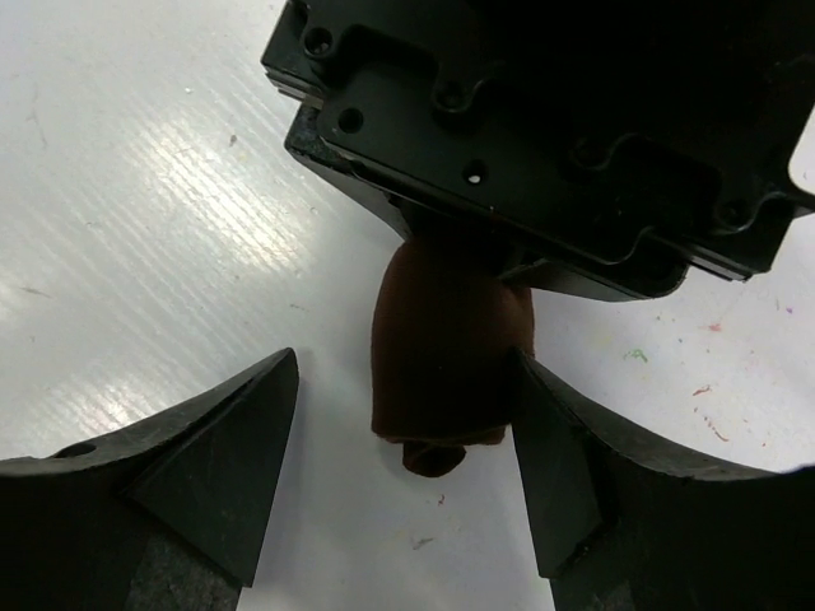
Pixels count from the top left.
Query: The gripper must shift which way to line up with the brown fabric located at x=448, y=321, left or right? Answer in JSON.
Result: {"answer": "right"}
